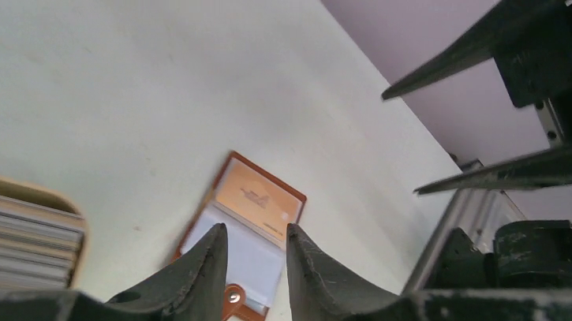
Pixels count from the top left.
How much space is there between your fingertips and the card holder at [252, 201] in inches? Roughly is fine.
8
